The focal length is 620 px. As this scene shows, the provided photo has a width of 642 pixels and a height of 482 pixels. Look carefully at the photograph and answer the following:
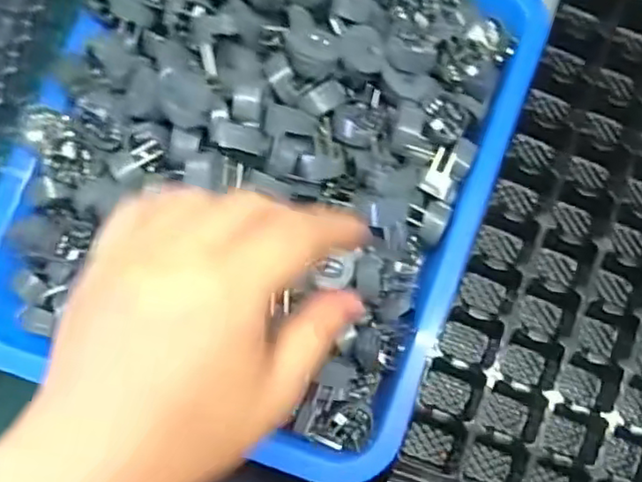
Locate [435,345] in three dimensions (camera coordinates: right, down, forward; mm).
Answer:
(66, 60, 344)

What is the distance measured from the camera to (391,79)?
0.377m

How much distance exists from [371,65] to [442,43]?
5.1 centimetres

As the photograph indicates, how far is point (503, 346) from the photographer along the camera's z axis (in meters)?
0.342

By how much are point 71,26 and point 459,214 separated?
25.5 cm

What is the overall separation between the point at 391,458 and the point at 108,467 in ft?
0.523

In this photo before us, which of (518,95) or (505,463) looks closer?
(505,463)

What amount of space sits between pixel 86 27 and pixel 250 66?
11.2 cm

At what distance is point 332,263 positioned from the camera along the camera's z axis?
1.184 ft

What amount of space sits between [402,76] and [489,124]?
0.059m

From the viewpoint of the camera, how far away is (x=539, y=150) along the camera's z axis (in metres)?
0.402

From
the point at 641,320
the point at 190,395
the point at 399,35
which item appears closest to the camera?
the point at 190,395

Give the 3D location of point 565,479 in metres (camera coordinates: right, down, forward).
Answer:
(0.149, 0.144, 0.341)

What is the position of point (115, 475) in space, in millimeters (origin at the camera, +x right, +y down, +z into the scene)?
(-72, 84, 222)

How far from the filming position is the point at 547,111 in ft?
1.350

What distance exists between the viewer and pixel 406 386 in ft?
1.113

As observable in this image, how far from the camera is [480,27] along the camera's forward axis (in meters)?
0.397

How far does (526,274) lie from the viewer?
0.353 meters

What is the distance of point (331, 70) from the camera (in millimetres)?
372

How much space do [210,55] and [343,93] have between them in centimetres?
7.4

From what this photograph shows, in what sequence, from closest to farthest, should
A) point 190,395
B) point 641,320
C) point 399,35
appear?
point 190,395 < point 641,320 < point 399,35

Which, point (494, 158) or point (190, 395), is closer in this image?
point (190, 395)

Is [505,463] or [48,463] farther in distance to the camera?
[505,463]
